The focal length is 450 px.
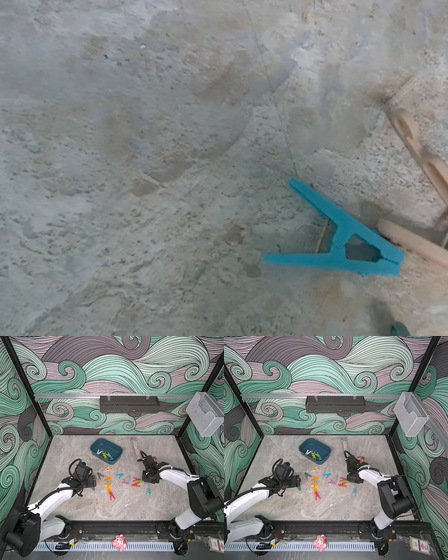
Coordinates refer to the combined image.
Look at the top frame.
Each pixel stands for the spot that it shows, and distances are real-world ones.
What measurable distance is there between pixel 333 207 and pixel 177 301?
0.060 meters

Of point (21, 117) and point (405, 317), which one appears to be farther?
point (21, 117)

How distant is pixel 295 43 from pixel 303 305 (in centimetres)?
9.0

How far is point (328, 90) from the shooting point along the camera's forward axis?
6.57 inches

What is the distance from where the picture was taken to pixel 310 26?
171 mm

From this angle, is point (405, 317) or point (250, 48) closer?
point (405, 317)

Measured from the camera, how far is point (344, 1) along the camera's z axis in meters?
0.171

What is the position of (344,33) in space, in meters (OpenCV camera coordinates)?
(0.046, -0.048, 0.169)

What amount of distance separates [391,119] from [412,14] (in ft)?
0.137

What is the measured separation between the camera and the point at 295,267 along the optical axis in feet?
0.525

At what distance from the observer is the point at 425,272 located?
15.3 cm

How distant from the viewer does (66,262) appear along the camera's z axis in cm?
17.0

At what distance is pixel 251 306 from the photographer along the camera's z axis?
0.160 m

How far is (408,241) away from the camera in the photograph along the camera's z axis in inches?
5.64

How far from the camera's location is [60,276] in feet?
0.558

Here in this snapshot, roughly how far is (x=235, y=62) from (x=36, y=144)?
0.069m

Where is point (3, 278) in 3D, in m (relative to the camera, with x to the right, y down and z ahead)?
(-0.065, 0.033, 0.172)

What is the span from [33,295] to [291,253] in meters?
0.082

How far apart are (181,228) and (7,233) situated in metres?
0.053

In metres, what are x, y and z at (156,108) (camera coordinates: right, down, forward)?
(-0.020, -0.019, 0.174)
